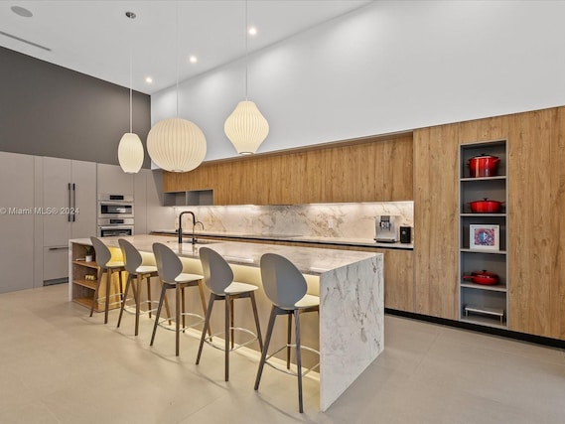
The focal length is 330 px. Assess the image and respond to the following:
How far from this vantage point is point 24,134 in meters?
5.28

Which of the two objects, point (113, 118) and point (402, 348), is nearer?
point (402, 348)

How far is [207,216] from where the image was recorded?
7034 millimetres

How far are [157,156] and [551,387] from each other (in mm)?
3914

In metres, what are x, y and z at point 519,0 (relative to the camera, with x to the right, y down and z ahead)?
(2.34, -2.09, 3.32)

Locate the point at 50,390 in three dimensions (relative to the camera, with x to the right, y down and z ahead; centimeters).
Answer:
(-168, 129, 229)

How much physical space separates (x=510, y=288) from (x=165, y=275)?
3.34 metres

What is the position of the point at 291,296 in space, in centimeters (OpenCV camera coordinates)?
(6, 56, 216)

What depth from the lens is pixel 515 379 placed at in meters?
2.56

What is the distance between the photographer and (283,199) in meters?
5.35

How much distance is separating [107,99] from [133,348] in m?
5.39

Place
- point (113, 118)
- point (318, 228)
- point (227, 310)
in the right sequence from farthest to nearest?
point (113, 118) → point (318, 228) → point (227, 310)

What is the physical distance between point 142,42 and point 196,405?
16.9 ft

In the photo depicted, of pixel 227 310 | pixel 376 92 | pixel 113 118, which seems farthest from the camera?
pixel 113 118

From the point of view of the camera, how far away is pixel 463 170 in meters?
3.79

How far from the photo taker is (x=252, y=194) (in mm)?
5745

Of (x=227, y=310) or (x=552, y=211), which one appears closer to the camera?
(x=227, y=310)

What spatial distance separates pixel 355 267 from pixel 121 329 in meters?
2.64

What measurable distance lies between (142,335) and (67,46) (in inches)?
186

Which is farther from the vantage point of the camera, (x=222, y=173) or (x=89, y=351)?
(x=222, y=173)

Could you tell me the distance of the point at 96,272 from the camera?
14.8 feet

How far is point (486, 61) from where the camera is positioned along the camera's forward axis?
351 centimetres

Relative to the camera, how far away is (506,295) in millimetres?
3348
